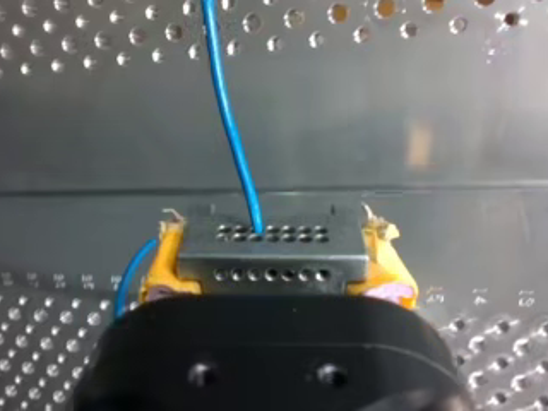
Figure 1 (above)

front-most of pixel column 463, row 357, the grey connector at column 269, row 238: the grey connector at column 269, row 238
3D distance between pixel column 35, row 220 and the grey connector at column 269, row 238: 25.9 centimeters
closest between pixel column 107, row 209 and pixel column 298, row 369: pixel column 298, row 369
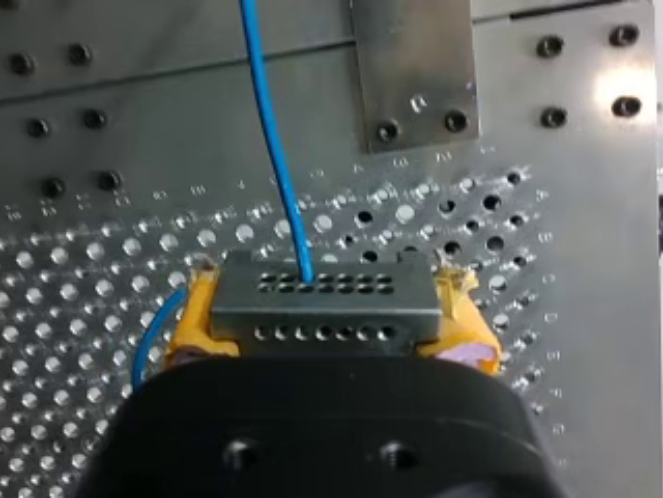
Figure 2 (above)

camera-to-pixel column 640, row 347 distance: 32.1 centimeters
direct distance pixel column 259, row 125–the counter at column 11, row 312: 18.6 centimeters
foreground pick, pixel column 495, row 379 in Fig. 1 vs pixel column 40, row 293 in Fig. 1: pixel column 495, row 379 in Fig. 1
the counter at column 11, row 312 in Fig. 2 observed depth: 36.5 centimeters
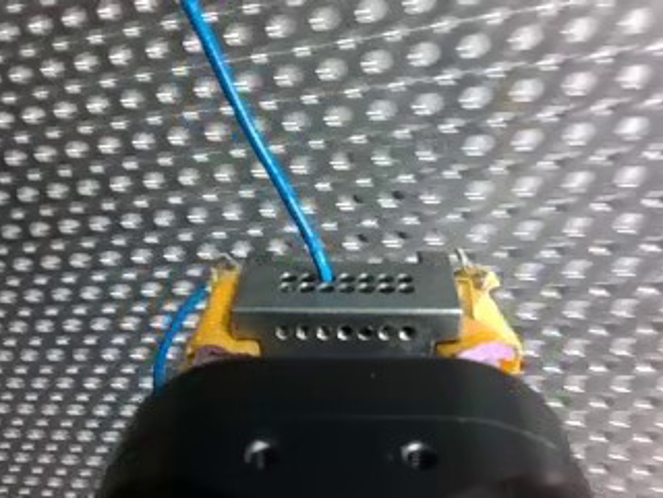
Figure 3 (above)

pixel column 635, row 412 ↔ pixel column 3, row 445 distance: 43.4 centimeters
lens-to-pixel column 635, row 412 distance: 32.0 centimeters
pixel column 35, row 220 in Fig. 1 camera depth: 33.1 centimeters
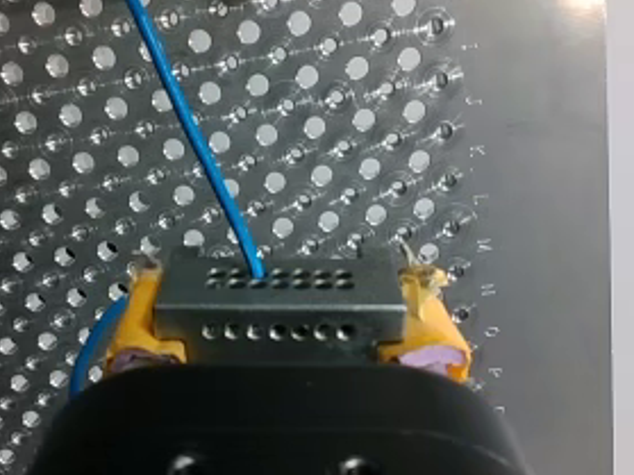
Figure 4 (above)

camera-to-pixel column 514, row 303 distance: 32.8 centimeters
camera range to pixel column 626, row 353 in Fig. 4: 34.9 centimeters
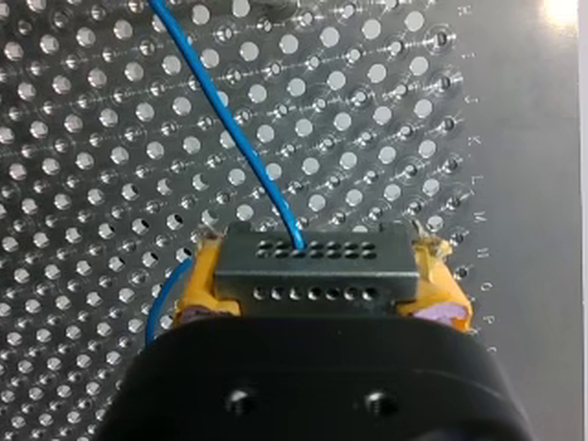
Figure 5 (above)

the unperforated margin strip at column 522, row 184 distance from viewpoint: 30.3 centimeters
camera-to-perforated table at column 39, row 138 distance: 33.5 centimeters
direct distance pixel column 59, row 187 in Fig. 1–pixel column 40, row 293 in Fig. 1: 7.9 centimeters
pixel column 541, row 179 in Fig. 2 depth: 30.9 centimeters
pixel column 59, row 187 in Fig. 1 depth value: 32.0 centimeters
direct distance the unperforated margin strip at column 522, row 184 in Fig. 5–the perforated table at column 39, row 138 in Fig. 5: 27.9 centimeters
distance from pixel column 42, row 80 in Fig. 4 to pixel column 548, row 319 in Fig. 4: 26.0 centimeters
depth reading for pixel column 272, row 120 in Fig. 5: 31.2 centimeters
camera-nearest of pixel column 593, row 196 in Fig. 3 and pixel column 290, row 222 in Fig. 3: pixel column 593, row 196 in Fig. 3
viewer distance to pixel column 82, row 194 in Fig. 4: 32.4 centimeters
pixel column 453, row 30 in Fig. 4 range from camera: 29.4 centimeters
